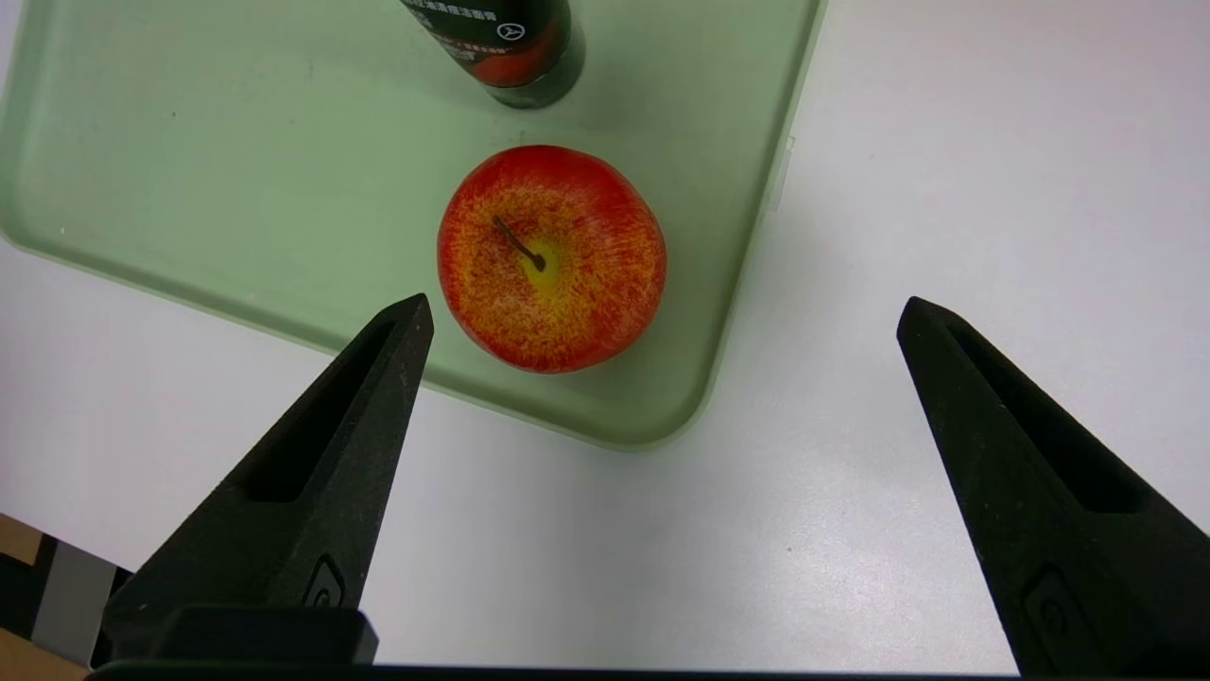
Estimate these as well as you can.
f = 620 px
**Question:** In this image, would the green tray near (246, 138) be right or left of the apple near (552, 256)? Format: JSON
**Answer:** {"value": "left"}

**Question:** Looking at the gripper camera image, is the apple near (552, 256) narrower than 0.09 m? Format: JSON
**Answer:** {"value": true}

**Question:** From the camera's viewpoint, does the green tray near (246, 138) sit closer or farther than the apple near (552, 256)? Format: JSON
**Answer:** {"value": "farther"}

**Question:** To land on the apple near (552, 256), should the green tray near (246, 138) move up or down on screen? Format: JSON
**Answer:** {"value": "down"}

